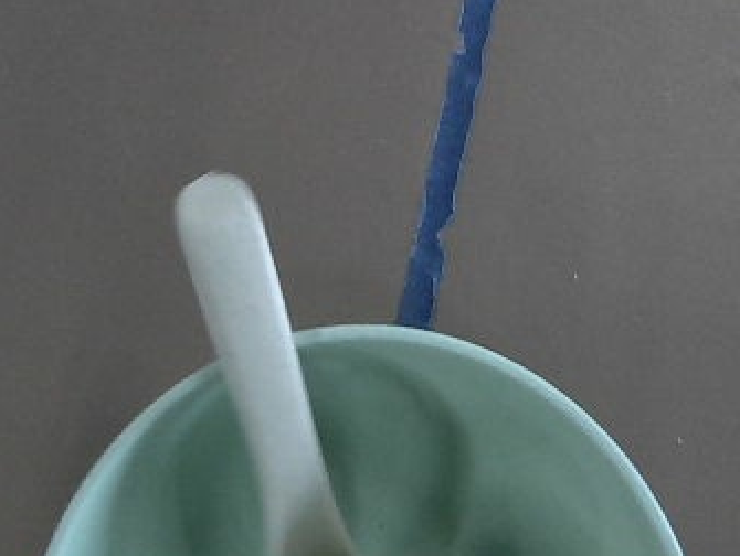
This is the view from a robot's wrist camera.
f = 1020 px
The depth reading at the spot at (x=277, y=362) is 0.23 m.
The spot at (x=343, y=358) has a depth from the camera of 0.23 m.
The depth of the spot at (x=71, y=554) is 0.22 m.
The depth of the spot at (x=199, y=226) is 0.28 m.
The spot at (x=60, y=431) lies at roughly 0.28 m from the camera.
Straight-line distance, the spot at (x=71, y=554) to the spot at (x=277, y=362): 0.06 m.
